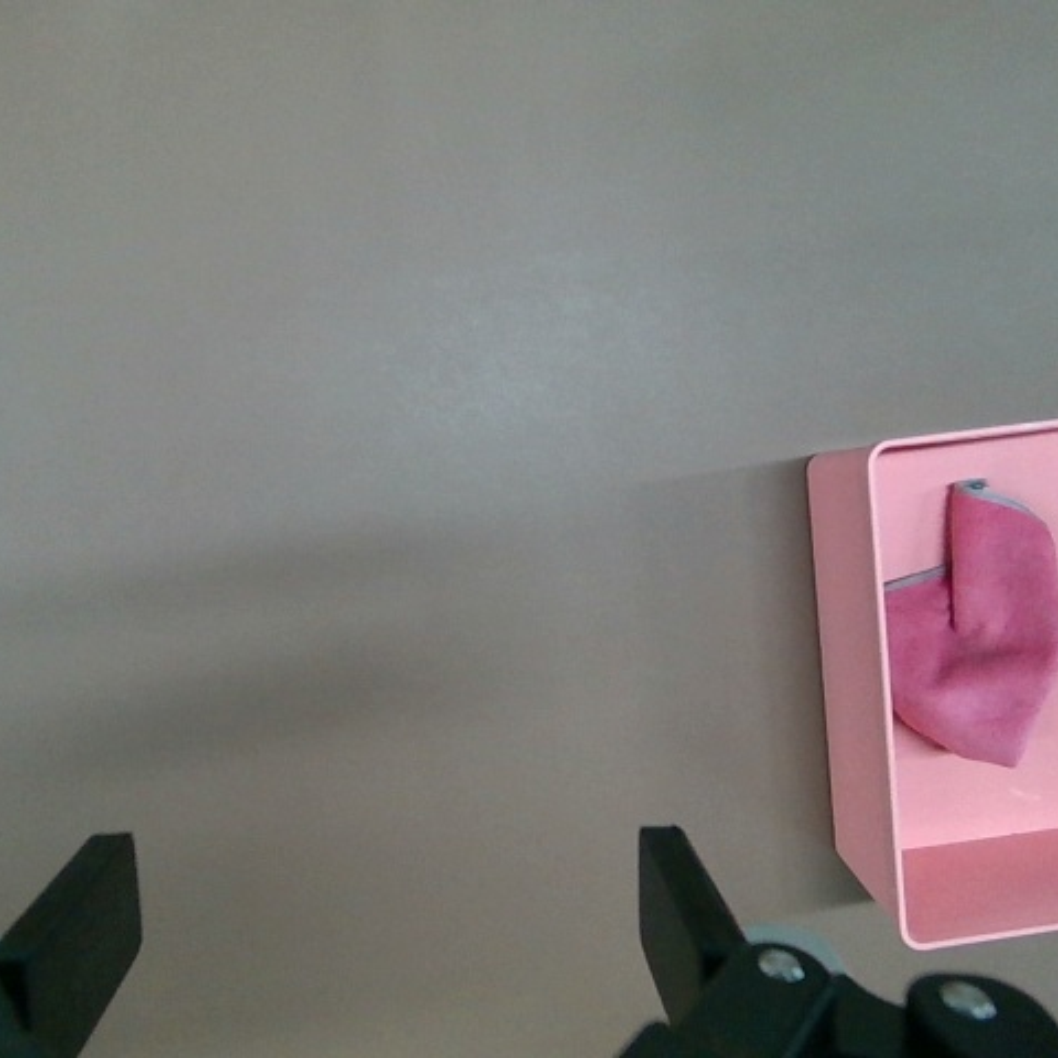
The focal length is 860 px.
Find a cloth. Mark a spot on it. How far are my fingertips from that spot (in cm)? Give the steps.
Where the fingertips would meet: at (392, 843), depth ≈ 16.4 cm
Cloth: at (977, 657), depth ≈ 57.9 cm
Ahead = object depth − fingertip depth = 57.9 − 16.4 = 41.5 cm
Right of the fingertips ≈ 37.3 cm
Down from the fingertips ≈ 2.6 cm
Total distance = √(ahead² + right² + down²) = √(41.5² + 37.3² + 2.6²) = 55.9 cm
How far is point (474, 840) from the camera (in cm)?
61.6
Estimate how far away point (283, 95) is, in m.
0.561
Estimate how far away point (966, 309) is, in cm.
59.4
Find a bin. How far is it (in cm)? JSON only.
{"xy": [845, 664], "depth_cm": 56.7}
